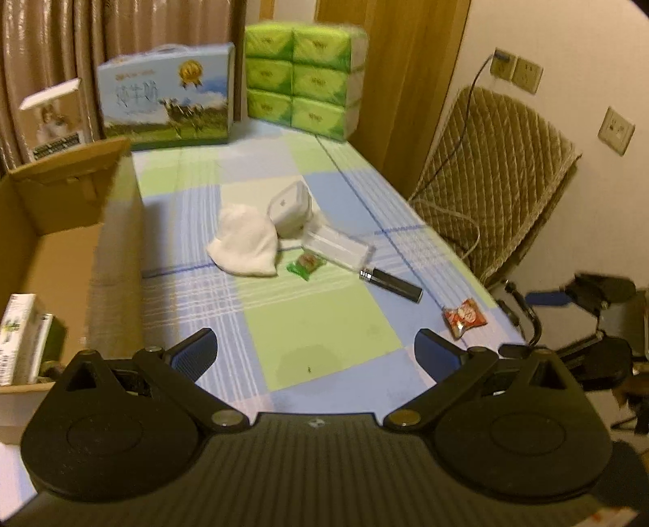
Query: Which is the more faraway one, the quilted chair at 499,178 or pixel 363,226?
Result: The quilted chair at 499,178.
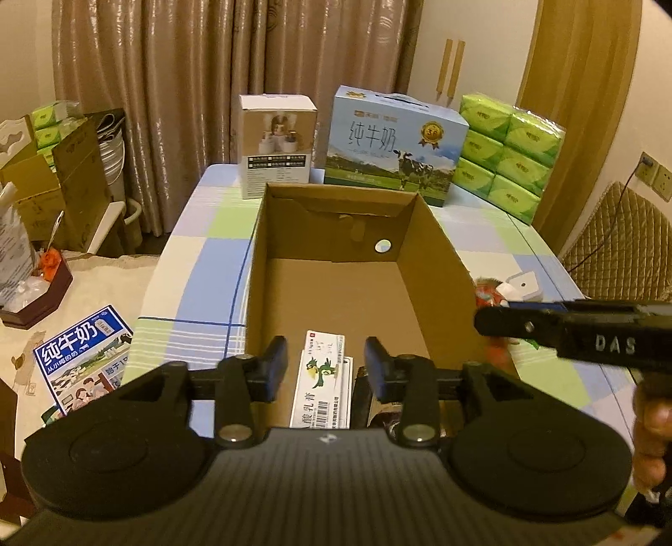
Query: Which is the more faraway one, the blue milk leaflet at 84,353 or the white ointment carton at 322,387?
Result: The blue milk leaflet.
